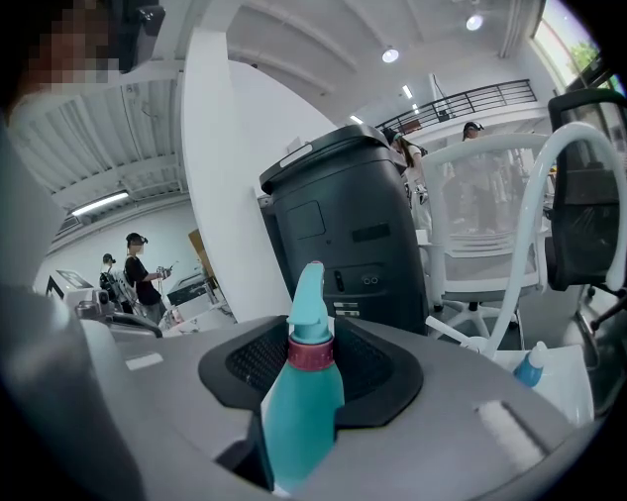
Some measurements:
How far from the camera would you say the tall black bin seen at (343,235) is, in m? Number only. 0.484
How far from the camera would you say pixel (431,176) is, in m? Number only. 0.345
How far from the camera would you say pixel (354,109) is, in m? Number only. 3.855
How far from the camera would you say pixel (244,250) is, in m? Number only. 0.537
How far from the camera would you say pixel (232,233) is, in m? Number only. 0.507
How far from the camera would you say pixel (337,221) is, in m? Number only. 0.480
